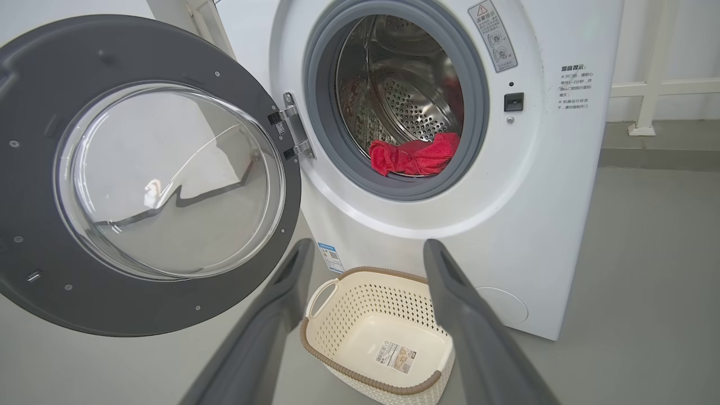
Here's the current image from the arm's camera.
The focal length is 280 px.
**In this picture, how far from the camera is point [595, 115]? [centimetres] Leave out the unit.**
27.2

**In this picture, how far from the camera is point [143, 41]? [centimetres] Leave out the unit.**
32.8

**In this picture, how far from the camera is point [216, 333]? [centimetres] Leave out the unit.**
70.9

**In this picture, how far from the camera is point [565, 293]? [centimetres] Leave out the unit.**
40.3

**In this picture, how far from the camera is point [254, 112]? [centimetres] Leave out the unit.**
45.9

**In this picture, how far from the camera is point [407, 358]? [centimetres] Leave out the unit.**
53.5

